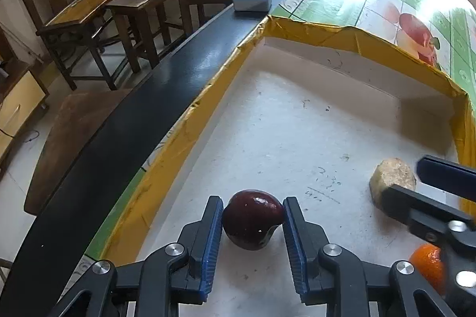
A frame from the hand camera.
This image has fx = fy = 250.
**Question:** With a horizontal ruler's zero at the left edge of the photo, which has the smaller reading, the dark red fruit at pixel column 252, row 224 or the orange at pixel column 429, row 266?
A. the orange
B. the dark red fruit
**Answer:** B. the dark red fruit

**Question:** If a curtain were drawn across the photo starting from the right edge, would the orange at pixel column 429, row 266 be hidden before the centre is?
A. yes
B. no
**Answer:** A. yes

